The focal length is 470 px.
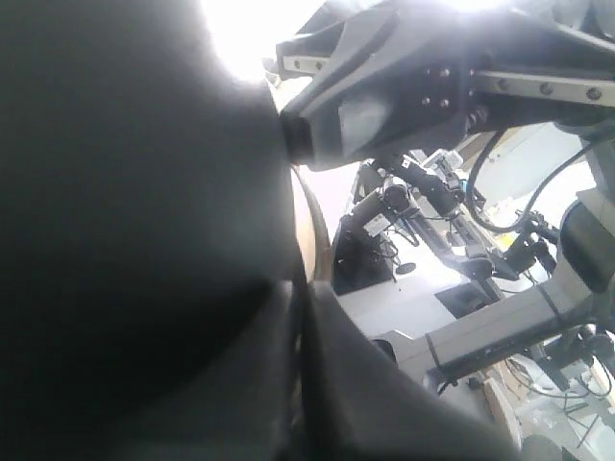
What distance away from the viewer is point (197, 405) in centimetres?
6.2

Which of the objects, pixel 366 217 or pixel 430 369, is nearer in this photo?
pixel 430 369

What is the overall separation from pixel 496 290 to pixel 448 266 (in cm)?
19.0

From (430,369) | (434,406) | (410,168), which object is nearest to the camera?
(434,406)

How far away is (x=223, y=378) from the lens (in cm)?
7.1

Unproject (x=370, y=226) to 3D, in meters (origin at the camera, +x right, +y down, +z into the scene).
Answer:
(0.166, 0.043, 1.201)

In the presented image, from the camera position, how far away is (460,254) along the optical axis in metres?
1.172

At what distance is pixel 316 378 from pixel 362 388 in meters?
0.012

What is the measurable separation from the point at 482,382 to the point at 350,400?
312.9 cm

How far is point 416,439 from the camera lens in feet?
0.174

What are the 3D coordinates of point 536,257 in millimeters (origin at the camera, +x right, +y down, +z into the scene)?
(772, 163, 1591)

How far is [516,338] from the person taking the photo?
1.913ft

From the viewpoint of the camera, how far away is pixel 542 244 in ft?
5.207

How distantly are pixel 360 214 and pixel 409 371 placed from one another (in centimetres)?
67.1

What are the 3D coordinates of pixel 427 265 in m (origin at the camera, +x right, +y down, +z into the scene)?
(0.363, 0.168, 1.409)

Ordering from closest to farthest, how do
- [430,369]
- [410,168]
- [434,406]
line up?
[434,406]
[430,369]
[410,168]

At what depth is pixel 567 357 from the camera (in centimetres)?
117.4

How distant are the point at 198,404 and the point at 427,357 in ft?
1.805

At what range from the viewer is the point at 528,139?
4226 millimetres

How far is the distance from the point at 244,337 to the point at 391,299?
4.328 ft

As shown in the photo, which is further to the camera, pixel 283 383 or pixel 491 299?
pixel 491 299

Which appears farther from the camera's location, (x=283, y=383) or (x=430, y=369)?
(x=430, y=369)

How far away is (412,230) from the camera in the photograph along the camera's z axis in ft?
3.953
